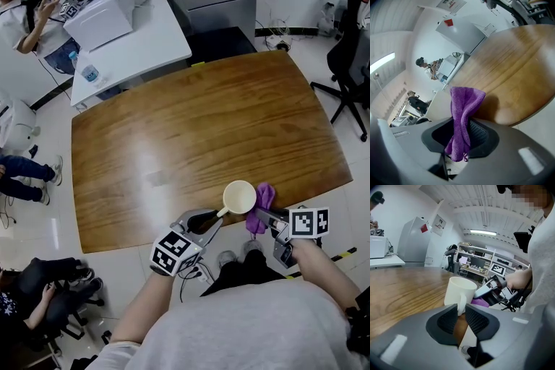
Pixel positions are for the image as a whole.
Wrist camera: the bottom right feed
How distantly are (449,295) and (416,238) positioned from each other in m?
1.32

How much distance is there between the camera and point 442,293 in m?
0.23

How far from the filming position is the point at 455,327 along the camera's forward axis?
0.365ft

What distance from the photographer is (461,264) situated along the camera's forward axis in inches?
96.72

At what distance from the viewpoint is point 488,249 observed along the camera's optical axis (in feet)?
10.76

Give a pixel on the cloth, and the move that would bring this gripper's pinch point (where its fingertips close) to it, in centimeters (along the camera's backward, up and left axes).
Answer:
(479,301), offset (-6.8, -3.2, -5.5)

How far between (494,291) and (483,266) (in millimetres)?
2438

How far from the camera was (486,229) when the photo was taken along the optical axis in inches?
90.78

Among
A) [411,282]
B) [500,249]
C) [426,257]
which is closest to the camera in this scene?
[411,282]

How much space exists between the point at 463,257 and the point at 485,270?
135.9 cm

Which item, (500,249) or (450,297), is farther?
(500,249)

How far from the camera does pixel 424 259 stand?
116.2cm

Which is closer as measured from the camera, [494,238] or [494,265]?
[494,265]

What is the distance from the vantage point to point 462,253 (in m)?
3.28

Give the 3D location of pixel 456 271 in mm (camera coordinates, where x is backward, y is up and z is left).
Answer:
(-1359, 141, 140)

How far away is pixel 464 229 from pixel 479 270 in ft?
9.56

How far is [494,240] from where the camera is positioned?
112.95 inches

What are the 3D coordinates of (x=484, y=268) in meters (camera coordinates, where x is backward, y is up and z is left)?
(-2.716, 0.477, -1.134)
